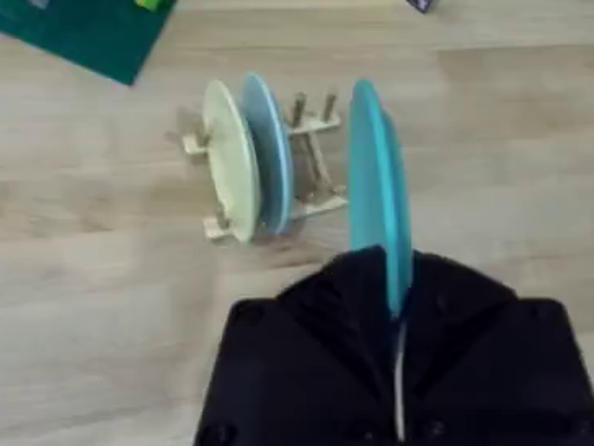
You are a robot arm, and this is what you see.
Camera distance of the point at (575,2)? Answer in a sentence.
The range from the camera to the point at (575,2) is 56.9 centimetres.
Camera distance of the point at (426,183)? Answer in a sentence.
The range from the camera to the point at (426,183) is 51.3 centimetres.
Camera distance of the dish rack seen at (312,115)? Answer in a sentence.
The range from the camera to the dish rack seen at (312,115) is 50.1 centimetres.
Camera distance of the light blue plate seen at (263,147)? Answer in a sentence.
The range from the camera to the light blue plate seen at (263,147) is 40.6 centimetres.
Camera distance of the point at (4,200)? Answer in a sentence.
The range from the camera to the point at (4,200) is 47.9 centimetres.
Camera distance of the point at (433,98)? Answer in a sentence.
The range from the camera to the point at (433,98) is 53.0 centimetres.
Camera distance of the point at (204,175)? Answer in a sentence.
Judging by eye, the point at (204,175) is 49.7 centimetres from the camera.
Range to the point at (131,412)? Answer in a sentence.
In camera coordinates, the point at (131,412) has a depth of 45.6 centimetres.
